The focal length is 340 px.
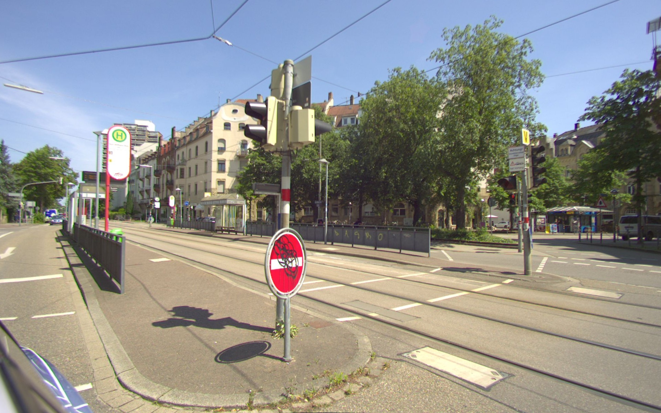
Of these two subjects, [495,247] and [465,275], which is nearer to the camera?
[465,275]

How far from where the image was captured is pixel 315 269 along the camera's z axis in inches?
446

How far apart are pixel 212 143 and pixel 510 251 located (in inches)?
1978

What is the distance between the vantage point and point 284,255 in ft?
51.7

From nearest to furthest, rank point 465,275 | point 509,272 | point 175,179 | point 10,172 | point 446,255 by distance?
point 465,275
point 509,272
point 446,255
point 10,172
point 175,179

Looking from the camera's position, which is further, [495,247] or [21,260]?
[495,247]

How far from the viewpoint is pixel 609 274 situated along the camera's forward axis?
1072 cm

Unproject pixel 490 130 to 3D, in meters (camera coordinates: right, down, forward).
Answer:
(8.84, -3.87, 18.42)

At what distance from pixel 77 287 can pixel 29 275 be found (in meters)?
3.83

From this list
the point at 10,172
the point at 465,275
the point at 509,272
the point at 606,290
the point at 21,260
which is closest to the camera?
the point at 606,290

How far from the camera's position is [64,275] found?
31.7 ft

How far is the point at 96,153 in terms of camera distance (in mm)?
10965

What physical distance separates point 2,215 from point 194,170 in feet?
90.1

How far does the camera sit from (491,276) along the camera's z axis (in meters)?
9.41

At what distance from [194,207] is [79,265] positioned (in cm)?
5479

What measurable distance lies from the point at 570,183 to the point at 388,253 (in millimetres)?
50097

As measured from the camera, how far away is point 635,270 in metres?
12.0

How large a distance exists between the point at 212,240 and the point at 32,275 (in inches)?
618

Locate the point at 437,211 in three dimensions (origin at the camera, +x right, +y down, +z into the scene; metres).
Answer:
(15.05, 0.83, 46.13)

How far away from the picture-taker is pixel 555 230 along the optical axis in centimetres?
3942

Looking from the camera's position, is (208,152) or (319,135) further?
(208,152)

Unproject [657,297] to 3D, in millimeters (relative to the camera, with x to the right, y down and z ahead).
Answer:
(7009, 1893, 7252)

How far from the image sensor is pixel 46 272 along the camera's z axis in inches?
401
